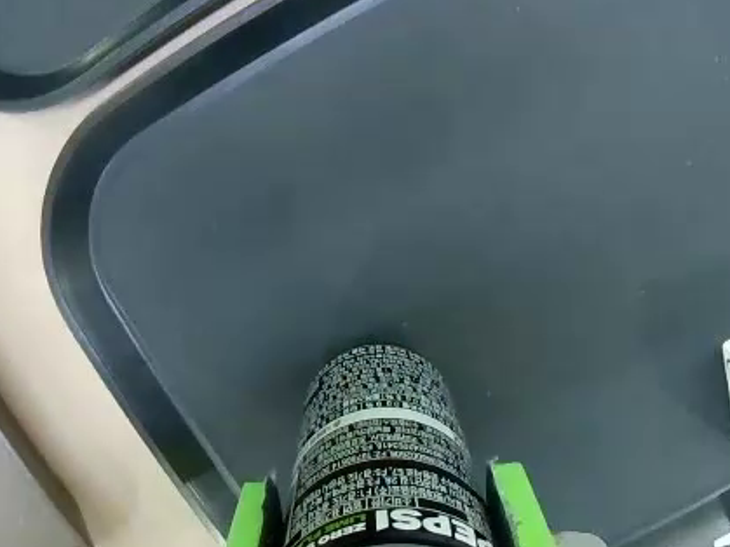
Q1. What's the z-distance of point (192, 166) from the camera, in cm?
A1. Around 21.1 centimeters.

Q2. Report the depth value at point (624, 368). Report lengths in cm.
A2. That's 22.3 centimeters.

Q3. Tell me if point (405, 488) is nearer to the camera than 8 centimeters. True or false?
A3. false

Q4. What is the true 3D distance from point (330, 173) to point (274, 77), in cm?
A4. About 3.7 centimeters apart.

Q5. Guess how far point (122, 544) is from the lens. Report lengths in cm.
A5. I'd say 25.7 centimeters.

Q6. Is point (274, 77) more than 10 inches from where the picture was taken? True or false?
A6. false

